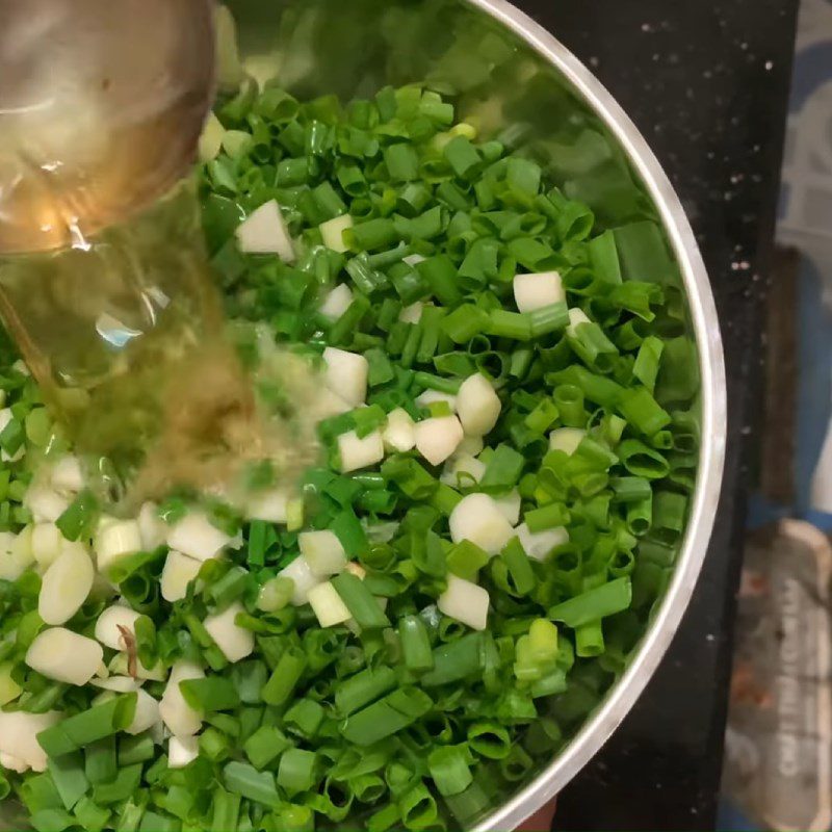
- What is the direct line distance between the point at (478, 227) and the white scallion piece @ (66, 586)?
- My estimate is 12.5 cm.
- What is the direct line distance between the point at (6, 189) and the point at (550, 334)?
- My estimate is 12.1 cm.
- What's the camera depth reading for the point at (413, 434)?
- About 32.6 cm.
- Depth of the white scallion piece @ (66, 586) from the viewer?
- About 31.5 cm from the camera.
